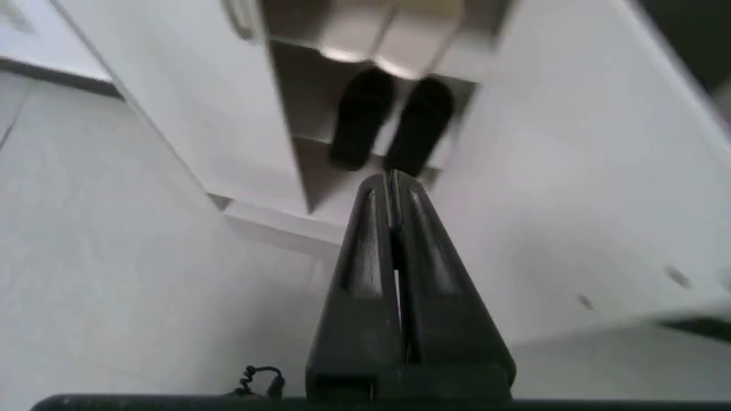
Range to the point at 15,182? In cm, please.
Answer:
Its depth is about 98 cm.
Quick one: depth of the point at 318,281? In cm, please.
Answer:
Roughly 85 cm from the viewpoint.
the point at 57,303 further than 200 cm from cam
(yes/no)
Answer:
No
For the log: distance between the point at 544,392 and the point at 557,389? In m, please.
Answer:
They're about 0.03 m apart.
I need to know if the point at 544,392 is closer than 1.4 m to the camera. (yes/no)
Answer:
Yes
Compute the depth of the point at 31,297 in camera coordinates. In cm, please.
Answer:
86 cm from the camera.
